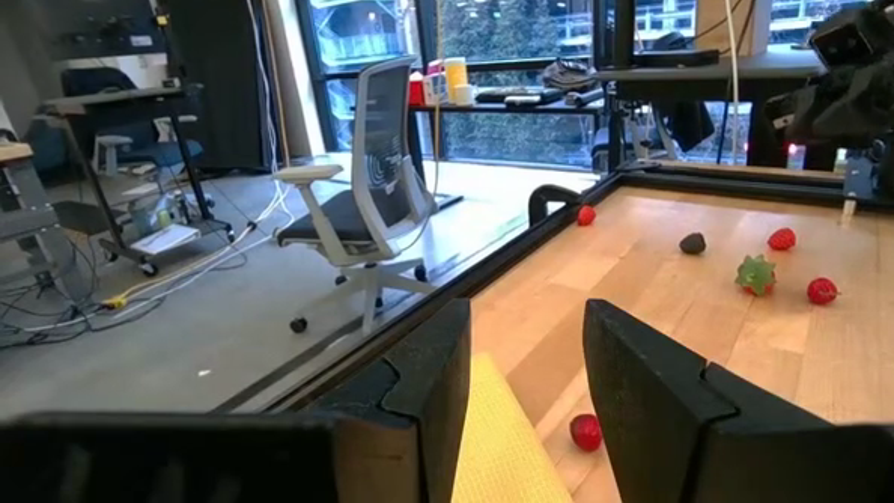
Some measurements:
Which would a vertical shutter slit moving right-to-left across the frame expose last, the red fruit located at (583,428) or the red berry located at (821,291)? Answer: the red fruit
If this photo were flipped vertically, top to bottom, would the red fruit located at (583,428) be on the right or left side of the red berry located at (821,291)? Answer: left
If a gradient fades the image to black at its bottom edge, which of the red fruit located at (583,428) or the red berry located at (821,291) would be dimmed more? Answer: the red fruit
